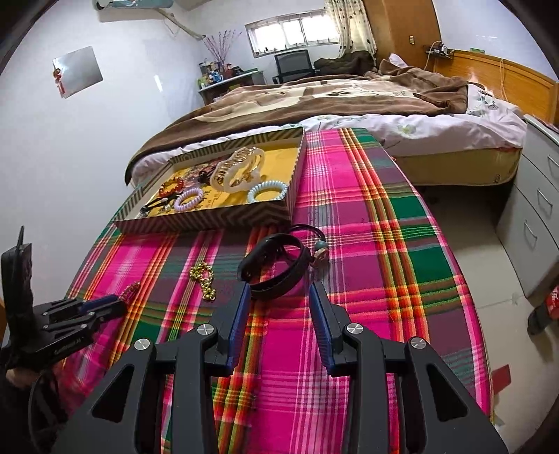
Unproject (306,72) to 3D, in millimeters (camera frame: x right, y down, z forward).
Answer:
(345, -1975, 2070)

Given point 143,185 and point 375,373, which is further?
point 143,185

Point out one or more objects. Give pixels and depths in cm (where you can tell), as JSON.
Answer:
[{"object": "black band", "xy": [276, 267]}, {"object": "bed", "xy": [349, 101], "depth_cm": 77.3}, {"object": "gold chain", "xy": [204, 279]}]

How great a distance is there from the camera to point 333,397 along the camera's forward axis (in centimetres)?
10.7

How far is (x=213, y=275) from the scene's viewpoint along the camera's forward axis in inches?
8.21

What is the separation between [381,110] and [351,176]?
61.4 centimetres

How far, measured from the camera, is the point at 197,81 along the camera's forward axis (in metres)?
2.065

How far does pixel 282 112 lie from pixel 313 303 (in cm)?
85.8

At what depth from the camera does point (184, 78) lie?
71.69 inches

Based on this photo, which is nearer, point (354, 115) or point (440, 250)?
point (440, 250)

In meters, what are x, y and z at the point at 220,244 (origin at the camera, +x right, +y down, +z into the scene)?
(-0.065, 0.012, 0.239)

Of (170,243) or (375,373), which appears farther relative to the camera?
(170,243)

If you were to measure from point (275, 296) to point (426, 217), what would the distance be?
0.578 ft

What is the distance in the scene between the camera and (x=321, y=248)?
177mm

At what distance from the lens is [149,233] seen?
29.9 cm

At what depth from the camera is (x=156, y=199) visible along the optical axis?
0.352m

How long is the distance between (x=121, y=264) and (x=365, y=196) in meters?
0.357

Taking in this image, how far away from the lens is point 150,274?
0.233 m
